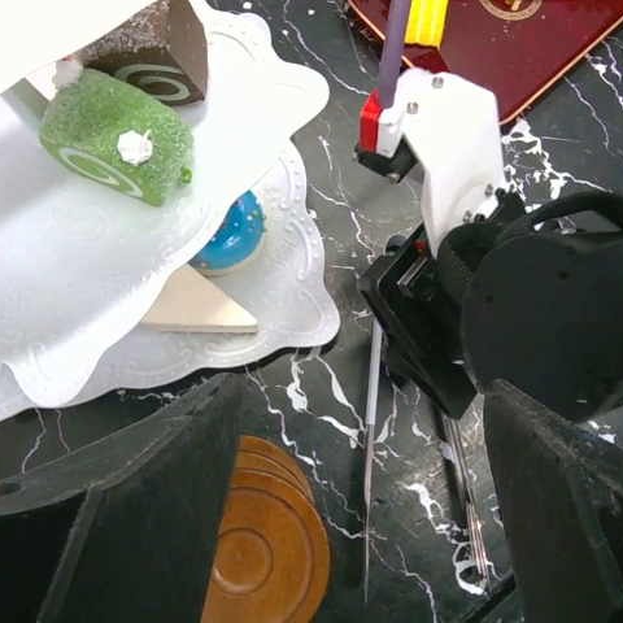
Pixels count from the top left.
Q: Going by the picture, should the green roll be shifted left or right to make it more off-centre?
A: Left
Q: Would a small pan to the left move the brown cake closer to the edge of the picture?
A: No
